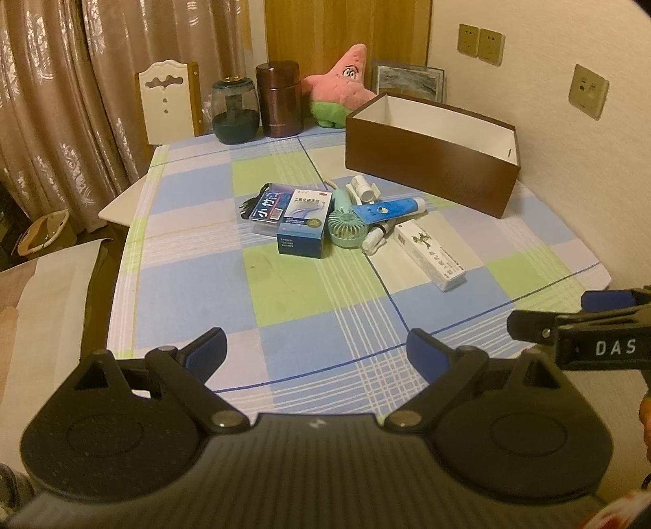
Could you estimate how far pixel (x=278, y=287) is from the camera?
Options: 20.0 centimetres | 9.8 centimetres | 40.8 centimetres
40.8 centimetres
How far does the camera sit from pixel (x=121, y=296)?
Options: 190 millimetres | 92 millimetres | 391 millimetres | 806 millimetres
391 millimetres
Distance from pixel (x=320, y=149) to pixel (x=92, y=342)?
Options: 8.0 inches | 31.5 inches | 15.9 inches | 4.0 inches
31.5 inches
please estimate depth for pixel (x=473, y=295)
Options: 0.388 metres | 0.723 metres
0.388 metres
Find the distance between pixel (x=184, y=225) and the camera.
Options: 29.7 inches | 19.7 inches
19.7 inches
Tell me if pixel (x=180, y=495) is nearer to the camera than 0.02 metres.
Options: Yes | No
No
